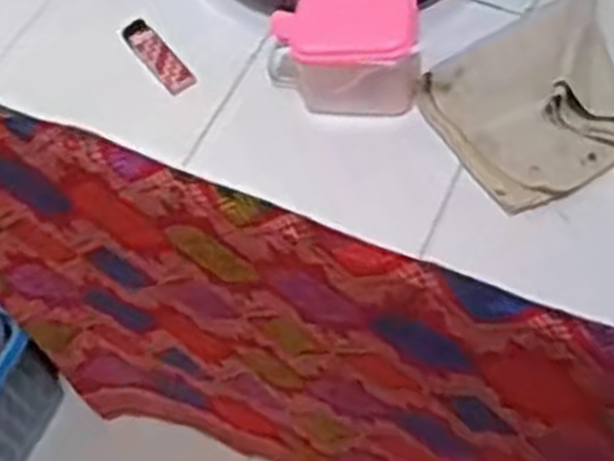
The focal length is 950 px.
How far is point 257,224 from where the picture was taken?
2.380 feet

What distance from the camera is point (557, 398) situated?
0.729 m

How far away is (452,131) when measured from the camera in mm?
715

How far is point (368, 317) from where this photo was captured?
79.1 centimetres

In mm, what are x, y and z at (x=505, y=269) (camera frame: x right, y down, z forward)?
(145, 27, 683)

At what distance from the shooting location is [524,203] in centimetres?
67.3

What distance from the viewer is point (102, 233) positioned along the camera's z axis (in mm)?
903

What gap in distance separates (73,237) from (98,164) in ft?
0.695

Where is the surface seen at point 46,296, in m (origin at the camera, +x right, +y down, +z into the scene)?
(-0.289, 0.069, 1.137)

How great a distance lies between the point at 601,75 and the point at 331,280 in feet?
0.858

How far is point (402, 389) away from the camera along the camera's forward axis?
912 millimetres

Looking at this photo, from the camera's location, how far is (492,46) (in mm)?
725

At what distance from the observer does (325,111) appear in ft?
2.446

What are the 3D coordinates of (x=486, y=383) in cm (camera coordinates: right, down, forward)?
(14.8, 12.1, 78.2)
